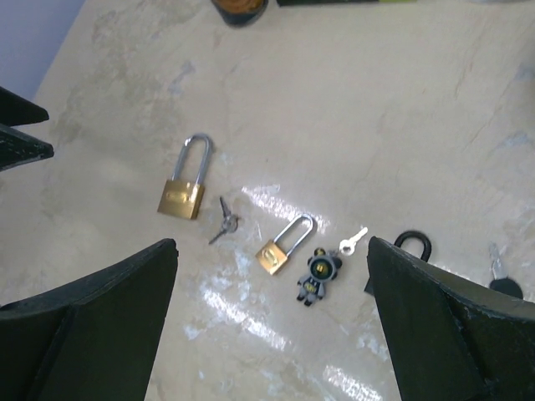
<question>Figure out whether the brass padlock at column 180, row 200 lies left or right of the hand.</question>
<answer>Left.</answer>
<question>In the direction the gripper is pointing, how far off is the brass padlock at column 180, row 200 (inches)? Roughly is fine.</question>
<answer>7 inches.</answer>
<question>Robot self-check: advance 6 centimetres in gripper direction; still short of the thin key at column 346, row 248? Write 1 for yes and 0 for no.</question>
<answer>1</answer>
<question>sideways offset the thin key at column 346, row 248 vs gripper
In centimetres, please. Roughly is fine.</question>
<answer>7 centimetres right.</answer>
